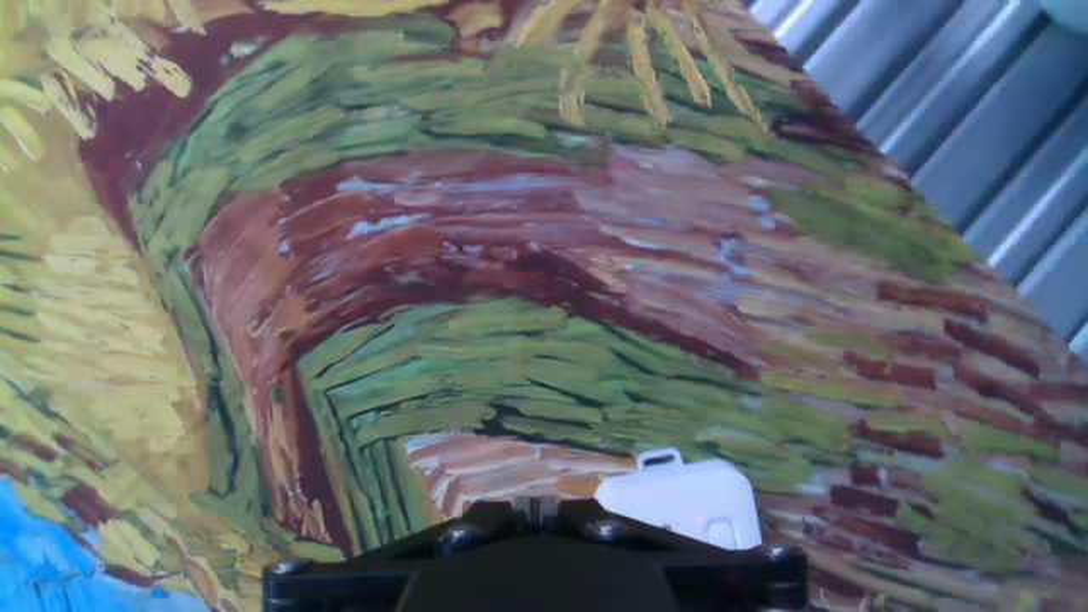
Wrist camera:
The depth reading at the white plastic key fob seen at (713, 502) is 14in.
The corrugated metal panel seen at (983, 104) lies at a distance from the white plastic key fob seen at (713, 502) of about 10in.
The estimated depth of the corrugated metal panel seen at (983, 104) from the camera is 16in.
